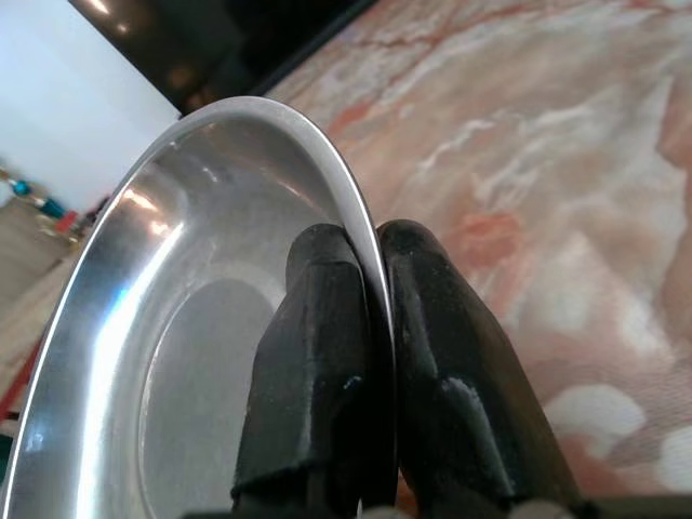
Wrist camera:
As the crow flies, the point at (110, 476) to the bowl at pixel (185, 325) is seven centimetres.
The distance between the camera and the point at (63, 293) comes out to twenty centimetres.
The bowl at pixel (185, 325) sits eighteen centimetres from the camera.
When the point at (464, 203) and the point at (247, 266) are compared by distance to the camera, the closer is the point at (247, 266).
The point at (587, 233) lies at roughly nineteen centimetres from the camera.
